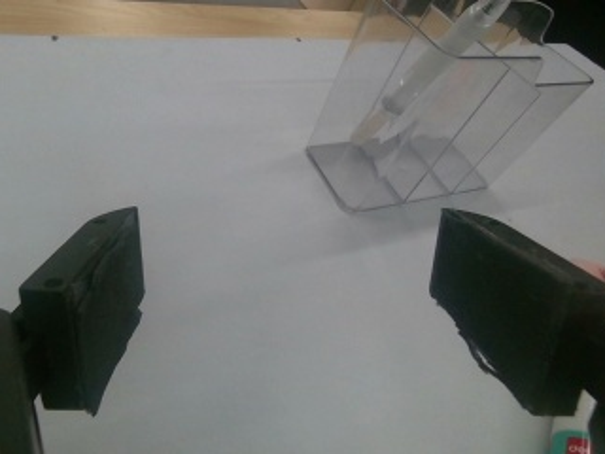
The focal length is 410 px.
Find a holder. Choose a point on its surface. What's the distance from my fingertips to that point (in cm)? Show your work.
Where the fingertips would meet: at (282, 234), depth ≈ 11.2 cm
Holder: at (439, 152), depth ≈ 22.1 cm
Forward = object depth − fingertip depth = 22.1 − 11.2 = 10.9 cm
Right of the fingertips ≈ 9.5 cm
Down from the fingertips ≈ -4.3 cm
Straight-line distance = √(forward² + right² + down²) = √(10.9² + 9.5² + (-4.3)²) = 15.1 cm
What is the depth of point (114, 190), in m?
0.21
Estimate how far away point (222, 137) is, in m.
0.26
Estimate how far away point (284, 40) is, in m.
0.36
